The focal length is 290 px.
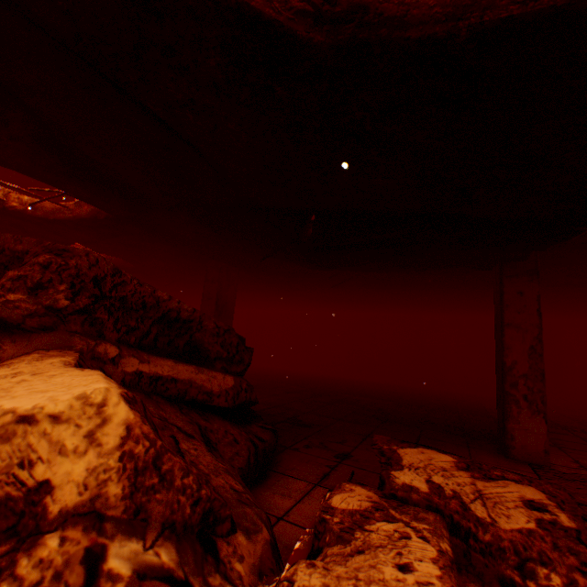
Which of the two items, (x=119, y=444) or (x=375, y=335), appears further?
(x=375, y=335)

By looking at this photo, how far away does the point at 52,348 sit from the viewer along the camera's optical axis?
1498 millimetres

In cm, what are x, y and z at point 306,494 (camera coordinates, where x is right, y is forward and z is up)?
(9, 206, -142)

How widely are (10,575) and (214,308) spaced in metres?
5.30

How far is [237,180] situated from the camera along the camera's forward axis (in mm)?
2410

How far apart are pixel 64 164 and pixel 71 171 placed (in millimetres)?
110

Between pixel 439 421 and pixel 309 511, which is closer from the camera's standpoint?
pixel 309 511

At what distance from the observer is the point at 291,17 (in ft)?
3.36

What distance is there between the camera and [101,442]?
2.50ft

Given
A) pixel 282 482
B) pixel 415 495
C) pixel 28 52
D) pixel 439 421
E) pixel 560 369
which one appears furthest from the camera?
pixel 560 369

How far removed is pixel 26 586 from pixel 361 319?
12.1m

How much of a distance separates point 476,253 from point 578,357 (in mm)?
9079

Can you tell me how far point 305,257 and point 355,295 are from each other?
17.6 feet

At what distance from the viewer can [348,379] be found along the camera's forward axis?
1095 centimetres

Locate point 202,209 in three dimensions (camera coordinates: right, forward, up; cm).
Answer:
(-110, 353, 101)

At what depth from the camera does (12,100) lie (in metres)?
2.10

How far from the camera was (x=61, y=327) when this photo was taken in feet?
5.27

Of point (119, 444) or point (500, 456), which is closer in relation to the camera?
point (119, 444)

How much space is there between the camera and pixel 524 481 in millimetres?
1237

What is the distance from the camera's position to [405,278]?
5922 millimetres

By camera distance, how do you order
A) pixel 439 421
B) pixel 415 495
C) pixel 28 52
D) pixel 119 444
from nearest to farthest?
pixel 119 444 → pixel 415 495 → pixel 28 52 → pixel 439 421

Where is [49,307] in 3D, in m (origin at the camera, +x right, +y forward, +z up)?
(-1.29, 1.55, -0.08)

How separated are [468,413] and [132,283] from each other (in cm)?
672
